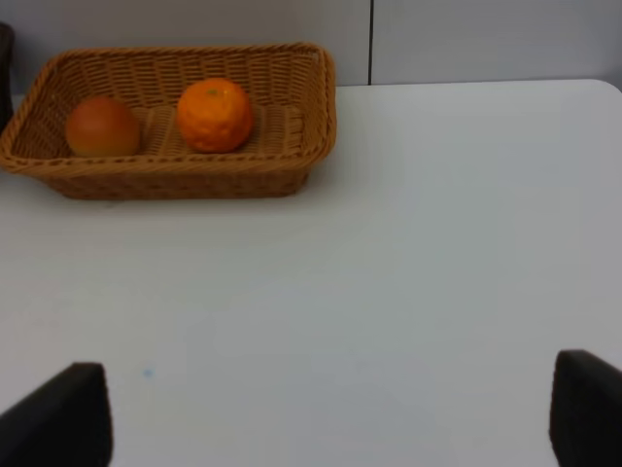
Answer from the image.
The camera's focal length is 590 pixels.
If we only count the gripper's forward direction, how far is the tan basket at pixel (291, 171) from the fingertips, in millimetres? The tan basket at pixel (291, 171) is 381 millimetres ahead.
